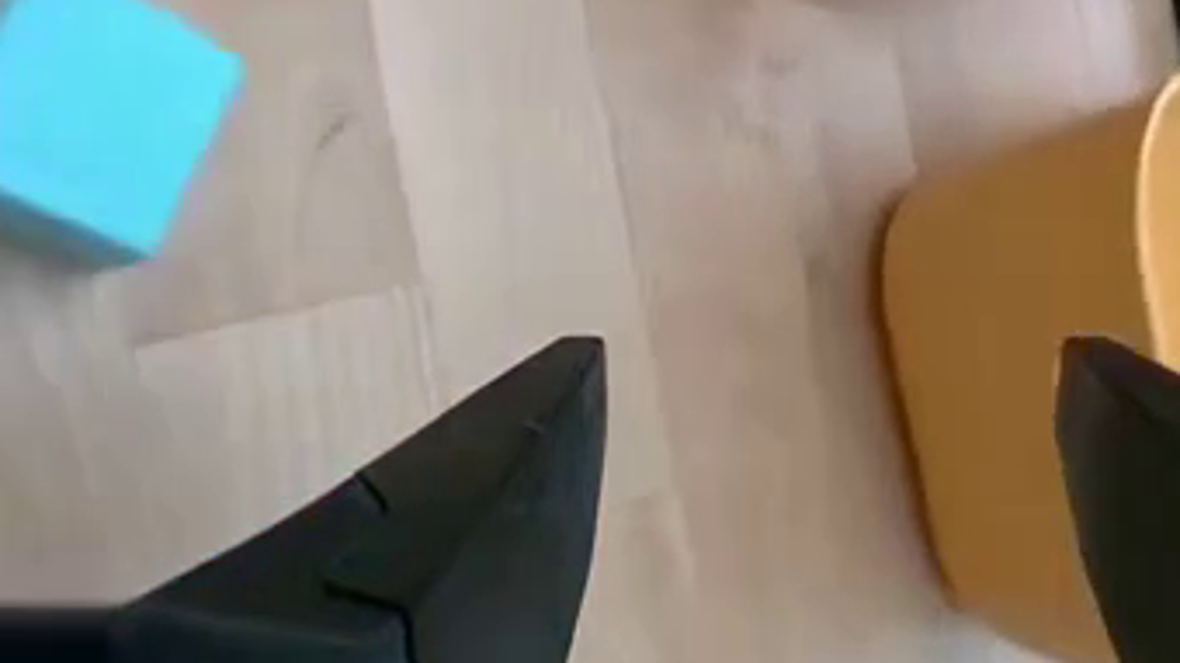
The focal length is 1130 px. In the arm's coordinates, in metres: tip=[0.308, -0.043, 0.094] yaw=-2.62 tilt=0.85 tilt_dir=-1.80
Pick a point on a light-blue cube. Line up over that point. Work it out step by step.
Light-blue cube: at (67, 137)
Going straight down, the gripper lands at: (399, 404)
Error right in the image ~ -0.058 m
Error up in the image ~ 0.030 m
Image right, in the arm's axes = (cos(yaw), sin(yaw)) = (cos(-2.62), sin(-2.62)) = (-0.867, -0.498)
Image up, in the arm's axes = (-sin(yaw), cos(yaw)) = (0.498, -0.867)
Move = error right * image right + error up * image up = -0.058 * (-0.867, -0.498) + 0.030 * (0.498, -0.867) = (0.065, 0.003) m
New position = tip + move = (0.308, -0.043) + (0.065, 0.003) = (0.373, -0.040) m
Distance to move = sqrt(0.065**2 + 0.003**2) = 0.065 m
Lined up before the move (within 0.02 m)? 0.065 >= 0.02, so no
